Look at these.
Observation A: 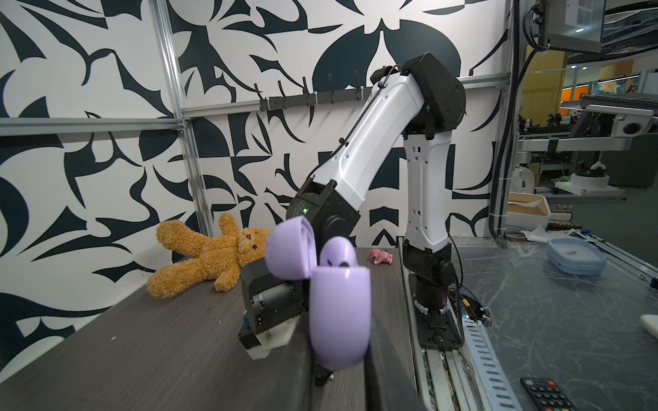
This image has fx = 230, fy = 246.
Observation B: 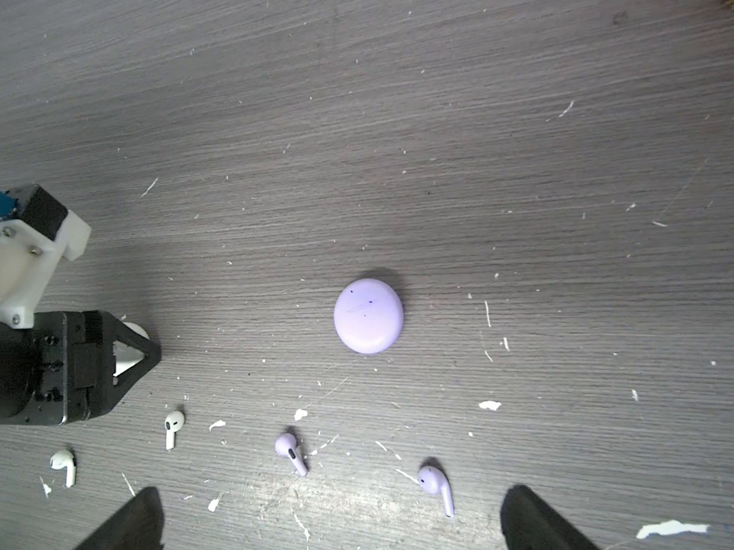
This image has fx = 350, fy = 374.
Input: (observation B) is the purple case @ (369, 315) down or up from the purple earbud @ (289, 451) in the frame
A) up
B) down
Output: A
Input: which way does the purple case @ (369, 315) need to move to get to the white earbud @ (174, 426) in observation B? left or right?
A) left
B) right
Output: A
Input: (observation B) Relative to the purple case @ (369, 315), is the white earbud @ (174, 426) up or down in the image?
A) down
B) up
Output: A
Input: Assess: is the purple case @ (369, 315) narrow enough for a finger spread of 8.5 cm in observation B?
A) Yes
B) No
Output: A
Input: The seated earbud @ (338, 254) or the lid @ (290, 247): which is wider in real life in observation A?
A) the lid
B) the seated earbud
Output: A
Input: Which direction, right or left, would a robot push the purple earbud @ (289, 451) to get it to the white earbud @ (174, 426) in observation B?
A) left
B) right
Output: A
